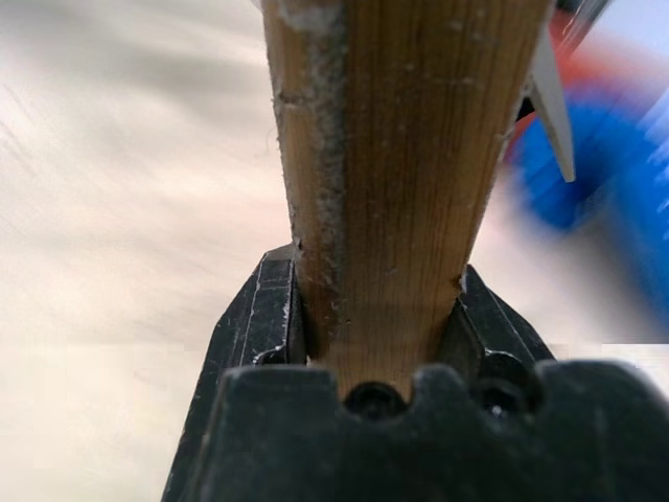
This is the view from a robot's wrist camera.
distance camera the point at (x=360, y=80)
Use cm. 5.8
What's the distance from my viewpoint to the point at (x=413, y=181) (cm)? 6.0
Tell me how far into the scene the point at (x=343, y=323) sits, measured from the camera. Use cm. 7.3
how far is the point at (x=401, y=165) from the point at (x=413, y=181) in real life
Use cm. 0.3
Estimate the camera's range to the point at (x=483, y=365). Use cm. 6.4
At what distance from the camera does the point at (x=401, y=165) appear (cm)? 6.1
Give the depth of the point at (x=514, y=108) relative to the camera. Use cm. 6.1
